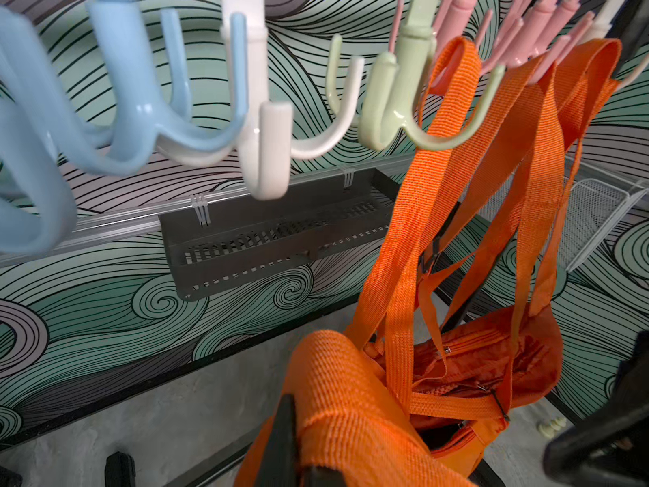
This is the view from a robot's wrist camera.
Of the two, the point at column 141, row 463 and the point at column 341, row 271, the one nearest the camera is the point at column 141, row 463.
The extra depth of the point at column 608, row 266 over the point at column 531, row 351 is 23cm.
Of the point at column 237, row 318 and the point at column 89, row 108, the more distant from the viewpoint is the point at column 237, row 318.
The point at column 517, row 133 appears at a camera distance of 23cm.
